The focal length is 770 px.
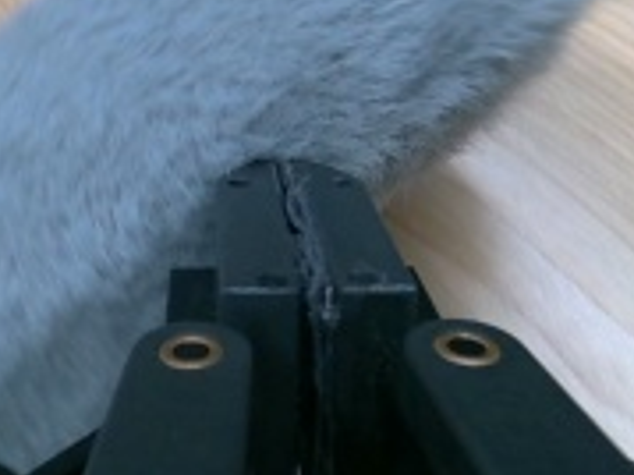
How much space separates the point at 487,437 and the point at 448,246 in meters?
0.11

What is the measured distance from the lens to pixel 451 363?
0.07m

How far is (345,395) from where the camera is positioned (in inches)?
3.09

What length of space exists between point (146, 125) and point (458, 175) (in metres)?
0.09

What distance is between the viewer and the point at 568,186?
175 millimetres

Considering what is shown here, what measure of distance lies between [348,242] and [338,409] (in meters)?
0.02

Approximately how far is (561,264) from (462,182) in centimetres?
2.7

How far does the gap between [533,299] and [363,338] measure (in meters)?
0.09

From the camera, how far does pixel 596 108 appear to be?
0.604 feet

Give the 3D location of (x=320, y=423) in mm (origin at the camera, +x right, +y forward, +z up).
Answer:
(0, 80, -19)

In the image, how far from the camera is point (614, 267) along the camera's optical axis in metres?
0.17

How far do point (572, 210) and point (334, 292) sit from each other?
10.8cm

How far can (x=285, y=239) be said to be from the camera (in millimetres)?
88

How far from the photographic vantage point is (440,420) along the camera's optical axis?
6.5 centimetres

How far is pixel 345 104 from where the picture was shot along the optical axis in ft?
0.38

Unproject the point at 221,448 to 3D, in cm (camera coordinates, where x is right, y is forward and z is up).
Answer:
(-0.7, 5.9, -1.6)

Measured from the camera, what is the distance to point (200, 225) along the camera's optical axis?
0.11 m

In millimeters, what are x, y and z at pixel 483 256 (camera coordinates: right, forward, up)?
(34, 168, -4)
